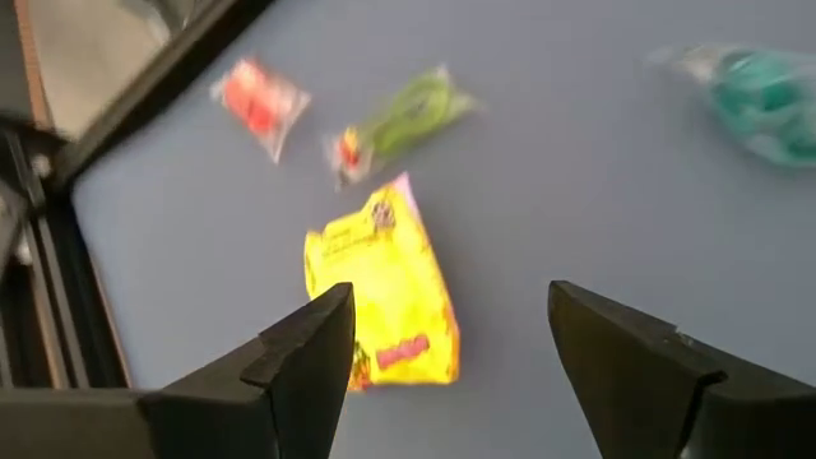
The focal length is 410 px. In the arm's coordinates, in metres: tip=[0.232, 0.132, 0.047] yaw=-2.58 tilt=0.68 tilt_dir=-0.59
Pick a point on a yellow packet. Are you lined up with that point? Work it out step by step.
Yellow packet: pixel (381, 302)
Spot straight below the gripper: (483, 318)
Gap right in the picture ≈ -0.035 m
Gap up in the picture ≈ 0.005 m
Picture right, in the arm's axes = (cos(yaw), sin(yaw)) = (cos(-2.58), sin(-2.58)) = (-0.846, -0.533)
Picture up, in the arm's axes = (-sin(yaw), cos(yaw)) = (0.533, -0.846)
Move = gap right × picture right + gap up × picture up = -0.035 × (-0.846, -0.533) + 0.005 × (0.533, -0.846) = (0.032, 0.014) m
Goal = tip + move = (0.232, 0.132) + (0.032, 0.014) = (0.264, 0.146) m
Distance to move = √(0.032² + 0.014²) = 0.035 m
Lined up (within 0.02 m)? 0.035 ≥ 0.02, so no
